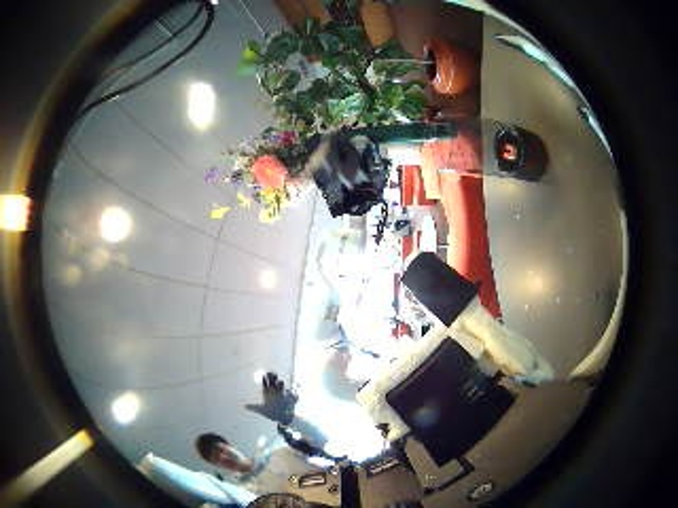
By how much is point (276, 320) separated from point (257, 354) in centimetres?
74.1

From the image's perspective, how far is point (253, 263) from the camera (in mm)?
2266

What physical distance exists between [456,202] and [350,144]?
95.9 cm

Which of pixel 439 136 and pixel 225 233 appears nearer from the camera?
pixel 439 136

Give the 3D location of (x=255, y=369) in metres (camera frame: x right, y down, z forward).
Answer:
(-1.288, 1.943, 2.043)

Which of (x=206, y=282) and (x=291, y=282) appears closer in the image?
(x=206, y=282)

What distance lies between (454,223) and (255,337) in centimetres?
286.7

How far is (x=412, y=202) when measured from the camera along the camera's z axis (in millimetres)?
3233

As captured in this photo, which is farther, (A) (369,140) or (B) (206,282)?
(B) (206,282)

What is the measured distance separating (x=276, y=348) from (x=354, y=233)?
3.173m

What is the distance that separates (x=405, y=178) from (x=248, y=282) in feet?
11.365

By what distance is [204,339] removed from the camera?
132.6cm

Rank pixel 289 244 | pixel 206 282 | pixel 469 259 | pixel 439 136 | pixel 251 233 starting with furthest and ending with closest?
pixel 289 244
pixel 251 233
pixel 206 282
pixel 469 259
pixel 439 136

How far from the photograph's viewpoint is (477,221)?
2.283ft

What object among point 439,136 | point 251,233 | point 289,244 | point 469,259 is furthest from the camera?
point 289,244

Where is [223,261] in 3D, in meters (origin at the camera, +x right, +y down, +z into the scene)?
(-1.362, 0.140, 1.720)

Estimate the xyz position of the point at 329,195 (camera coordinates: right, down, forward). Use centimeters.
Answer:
(-1.2, -12.5, 35.8)

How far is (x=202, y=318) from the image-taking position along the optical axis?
4.448ft

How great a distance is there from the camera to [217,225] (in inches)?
63.93

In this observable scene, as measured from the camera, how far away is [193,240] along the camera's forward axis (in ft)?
4.351

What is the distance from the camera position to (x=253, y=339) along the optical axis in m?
2.119

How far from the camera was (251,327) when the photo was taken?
6.950ft

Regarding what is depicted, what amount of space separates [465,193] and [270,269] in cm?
279.7
